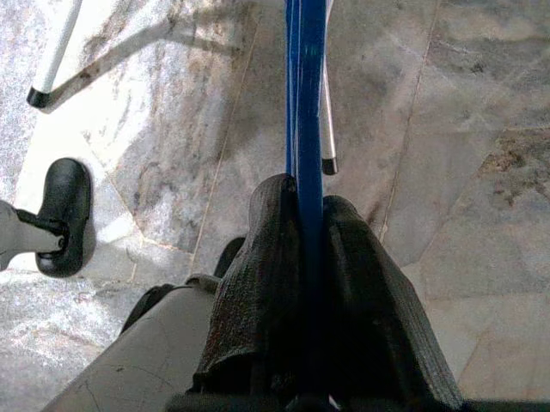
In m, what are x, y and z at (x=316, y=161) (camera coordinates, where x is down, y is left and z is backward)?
(-0.009, -0.009, -0.075)

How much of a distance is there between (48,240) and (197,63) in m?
0.384

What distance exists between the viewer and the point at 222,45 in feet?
2.036

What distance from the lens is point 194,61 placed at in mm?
617

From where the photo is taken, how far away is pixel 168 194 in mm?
614

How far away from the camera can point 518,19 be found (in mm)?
679

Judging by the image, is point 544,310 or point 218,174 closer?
point 218,174

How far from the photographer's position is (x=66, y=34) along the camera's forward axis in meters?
0.532

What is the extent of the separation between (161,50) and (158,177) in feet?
0.741

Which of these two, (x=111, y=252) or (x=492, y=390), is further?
(x=492, y=390)

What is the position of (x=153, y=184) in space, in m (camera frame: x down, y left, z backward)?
(-0.032, 0.216, -0.612)

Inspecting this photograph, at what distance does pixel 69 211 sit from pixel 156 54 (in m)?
0.311

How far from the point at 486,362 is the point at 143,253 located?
2.254 feet

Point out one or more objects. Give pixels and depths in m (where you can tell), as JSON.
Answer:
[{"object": "thin blue hanger", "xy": [306, 85]}, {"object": "white table leg", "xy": [56, 52], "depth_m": 0.539}]

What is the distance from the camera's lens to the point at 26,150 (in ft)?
1.949

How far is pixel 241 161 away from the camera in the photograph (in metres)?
0.623

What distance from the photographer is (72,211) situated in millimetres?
579
